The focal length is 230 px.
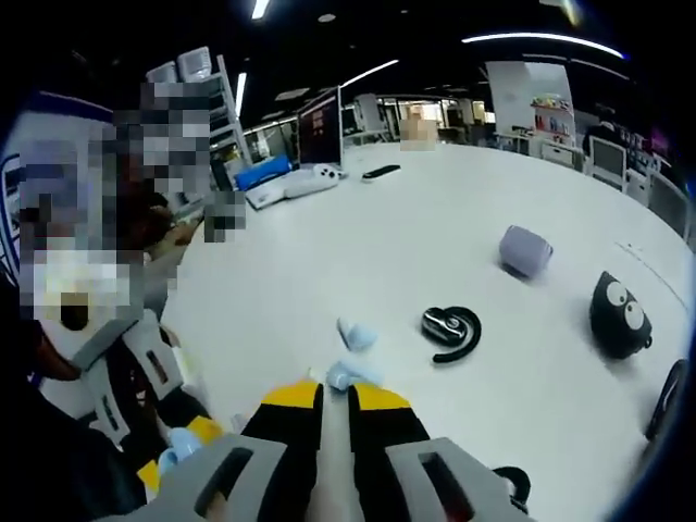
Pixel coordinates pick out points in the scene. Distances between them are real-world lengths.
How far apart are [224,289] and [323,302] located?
136mm

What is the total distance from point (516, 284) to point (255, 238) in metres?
0.361

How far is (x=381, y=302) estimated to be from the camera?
0.177 meters

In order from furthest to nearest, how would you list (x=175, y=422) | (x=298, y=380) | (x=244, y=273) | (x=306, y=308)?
(x=244, y=273) > (x=306, y=308) > (x=298, y=380) > (x=175, y=422)

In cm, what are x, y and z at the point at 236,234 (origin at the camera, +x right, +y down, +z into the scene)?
(-19.9, -7.9, 40.8)

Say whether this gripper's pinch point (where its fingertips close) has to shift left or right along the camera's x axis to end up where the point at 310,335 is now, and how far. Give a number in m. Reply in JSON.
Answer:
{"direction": "left", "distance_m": 0.033}

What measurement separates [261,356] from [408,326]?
109 mm

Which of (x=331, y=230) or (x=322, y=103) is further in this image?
(x=322, y=103)

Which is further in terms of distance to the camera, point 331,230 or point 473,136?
point 473,136

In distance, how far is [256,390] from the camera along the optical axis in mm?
134

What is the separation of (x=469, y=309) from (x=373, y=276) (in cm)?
9.0

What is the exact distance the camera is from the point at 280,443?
0.056m

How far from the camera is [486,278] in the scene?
0.546ft

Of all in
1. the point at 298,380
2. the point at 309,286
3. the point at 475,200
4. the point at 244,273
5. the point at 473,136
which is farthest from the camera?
the point at 473,136

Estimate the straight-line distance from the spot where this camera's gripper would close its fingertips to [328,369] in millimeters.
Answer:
21

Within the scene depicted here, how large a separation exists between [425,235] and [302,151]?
68.5 centimetres

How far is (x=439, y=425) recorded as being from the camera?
92 mm

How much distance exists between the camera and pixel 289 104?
4.284 meters

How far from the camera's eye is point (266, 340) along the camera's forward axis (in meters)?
0.171

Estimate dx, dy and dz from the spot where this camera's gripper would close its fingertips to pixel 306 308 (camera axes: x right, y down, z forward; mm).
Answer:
(-40, -27, 64)

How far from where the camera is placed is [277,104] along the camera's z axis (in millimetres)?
4236

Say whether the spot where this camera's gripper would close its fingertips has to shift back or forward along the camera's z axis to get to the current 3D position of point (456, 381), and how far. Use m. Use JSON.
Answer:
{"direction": "back", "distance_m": 0.018}

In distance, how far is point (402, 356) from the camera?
134 mm

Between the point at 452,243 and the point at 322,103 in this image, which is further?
the point at 322,103

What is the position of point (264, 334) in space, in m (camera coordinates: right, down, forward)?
(-0.061, 0.048, 0.177)

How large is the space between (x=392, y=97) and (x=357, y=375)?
5798 mm

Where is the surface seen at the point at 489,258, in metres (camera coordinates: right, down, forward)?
(0.144, -0.016, 0.186)
